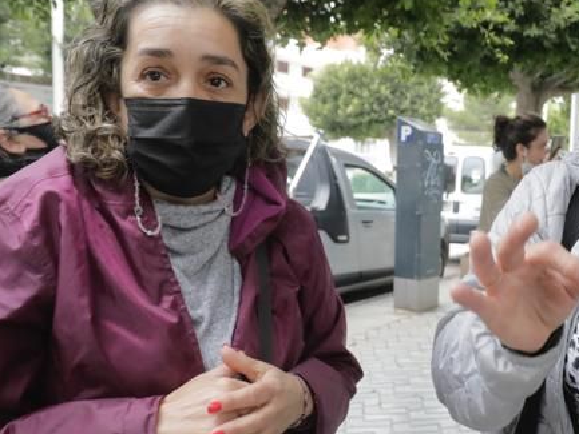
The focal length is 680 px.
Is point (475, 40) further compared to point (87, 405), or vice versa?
point (475, 40)

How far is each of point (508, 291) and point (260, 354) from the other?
1.89 ft

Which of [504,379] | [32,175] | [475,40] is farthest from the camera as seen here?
[475,40]

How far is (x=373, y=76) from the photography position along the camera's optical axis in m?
31.9

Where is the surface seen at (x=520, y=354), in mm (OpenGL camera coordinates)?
(393, -235, -1097)

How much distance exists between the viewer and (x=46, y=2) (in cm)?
603

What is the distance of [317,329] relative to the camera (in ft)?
5.48

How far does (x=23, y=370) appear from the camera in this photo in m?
1.28

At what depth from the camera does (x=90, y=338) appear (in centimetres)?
127

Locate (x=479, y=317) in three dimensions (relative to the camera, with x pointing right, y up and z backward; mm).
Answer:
(323, -170, -1108)

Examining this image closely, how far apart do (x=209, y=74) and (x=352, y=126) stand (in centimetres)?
3173

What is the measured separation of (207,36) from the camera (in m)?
1.49

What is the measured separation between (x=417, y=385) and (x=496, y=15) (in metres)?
6.43

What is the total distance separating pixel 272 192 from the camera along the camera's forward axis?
62.5 inches

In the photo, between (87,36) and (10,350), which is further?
(87,36)

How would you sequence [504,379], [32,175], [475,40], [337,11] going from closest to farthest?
[504,379] < [32,175] < [337,11] < [475,40]

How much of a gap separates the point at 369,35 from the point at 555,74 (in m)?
6.97

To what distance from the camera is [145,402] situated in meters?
1.22

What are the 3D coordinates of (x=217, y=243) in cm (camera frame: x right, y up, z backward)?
(-14, -6, -152)

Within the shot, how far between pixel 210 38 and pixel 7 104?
1199mm

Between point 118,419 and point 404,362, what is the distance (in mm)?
5206

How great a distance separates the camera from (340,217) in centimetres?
798

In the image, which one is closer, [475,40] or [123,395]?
[123,395]
